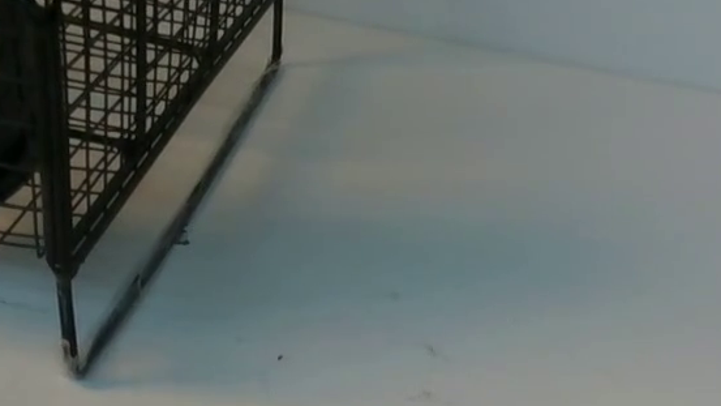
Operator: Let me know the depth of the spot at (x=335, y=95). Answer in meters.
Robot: 0.549
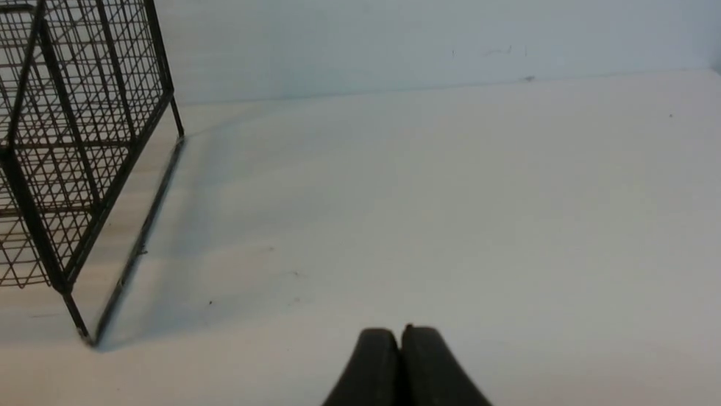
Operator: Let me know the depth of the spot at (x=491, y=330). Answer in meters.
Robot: 0.349
